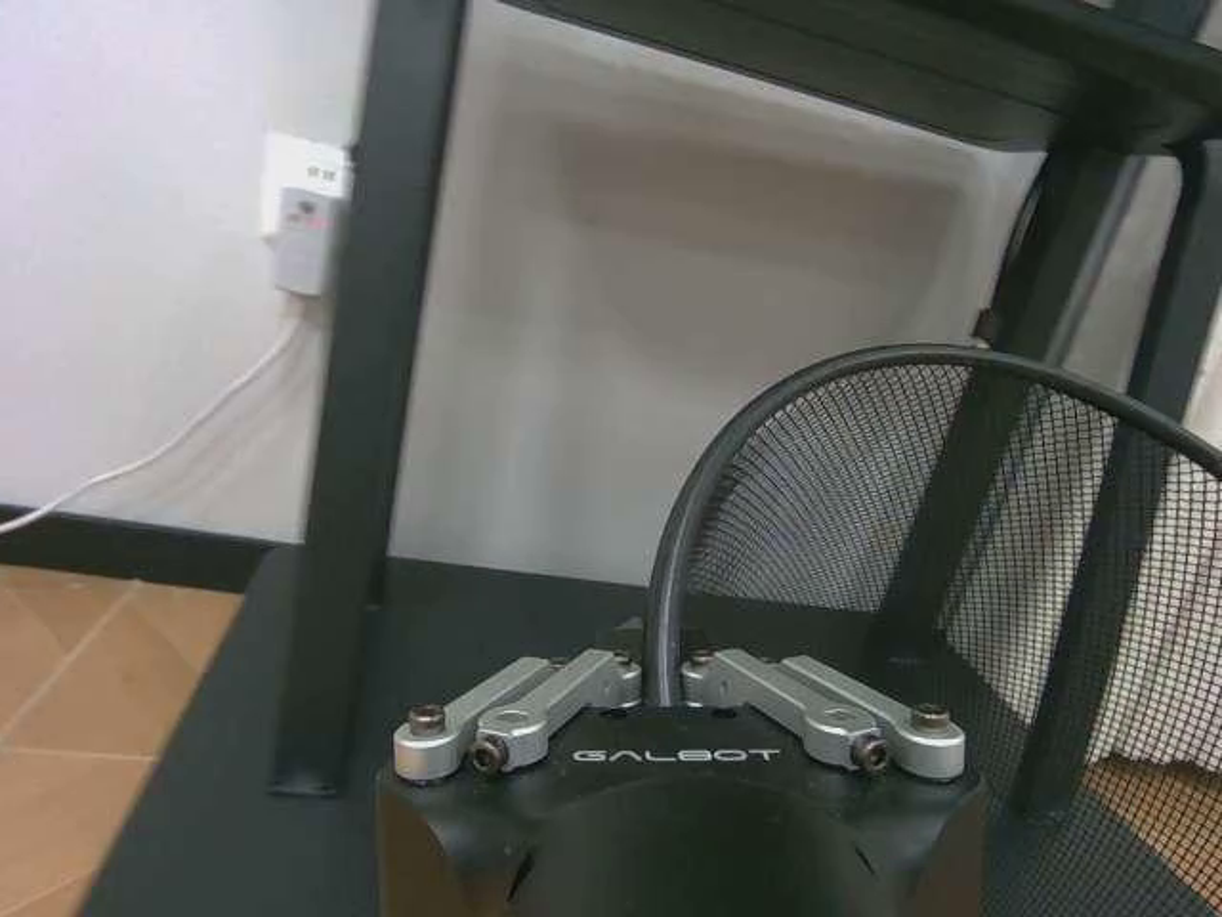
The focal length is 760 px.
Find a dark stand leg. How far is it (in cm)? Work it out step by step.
Location: (417, 33)
Edge pixels: (324, 389), (405, 401)
Apparent size = sqrt((405 - 324)^2 + (401 - 389)^2) = 82 px
Physical size: about 4.2 cm
Distance = focal length * physical size / apparent size = 760 * 4.2 / 82 = 38.9 cm
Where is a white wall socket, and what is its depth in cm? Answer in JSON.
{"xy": [302, 163], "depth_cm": 61.6}
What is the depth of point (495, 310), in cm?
69.0
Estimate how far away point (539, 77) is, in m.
0.63
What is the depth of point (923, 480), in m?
0.72
